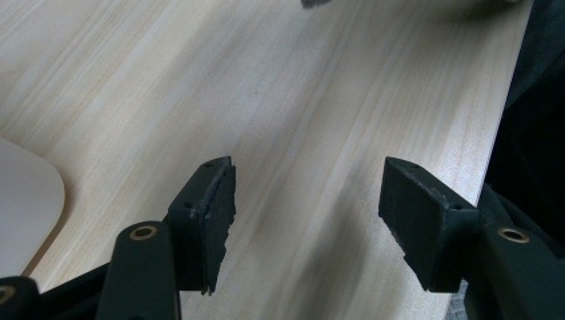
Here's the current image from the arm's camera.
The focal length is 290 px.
depth at the surface at (75, 146) = 146 millimeters
the surface at (527, 152) depth = 242 millimeters
the surface at (115, 178) camera range = 139 millimeters
shallower of the surface at (95, 242) and the surface at (399, 26) = the surface at (95, 242)
the surface at (285, 191) depth = 133 millimeters
d(the surface at (21, 263), the surface at (75, 146)) = 57 millimeters
the surface at (21, 263) camera range = 124 millimeters
